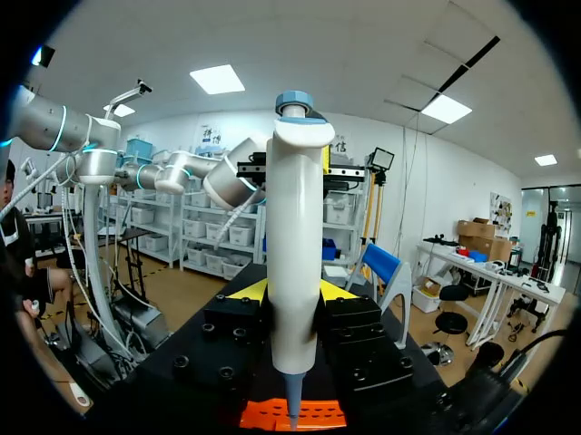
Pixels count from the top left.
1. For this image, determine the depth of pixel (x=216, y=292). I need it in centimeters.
199.5 centimeters
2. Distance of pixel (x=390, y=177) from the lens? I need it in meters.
2.624 meters
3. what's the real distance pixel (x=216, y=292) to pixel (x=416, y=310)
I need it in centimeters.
246.5 centimeters
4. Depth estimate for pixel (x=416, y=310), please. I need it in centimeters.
180.0 centimeters
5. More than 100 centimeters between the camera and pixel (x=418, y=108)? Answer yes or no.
yes
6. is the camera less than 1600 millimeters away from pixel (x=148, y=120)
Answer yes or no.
no
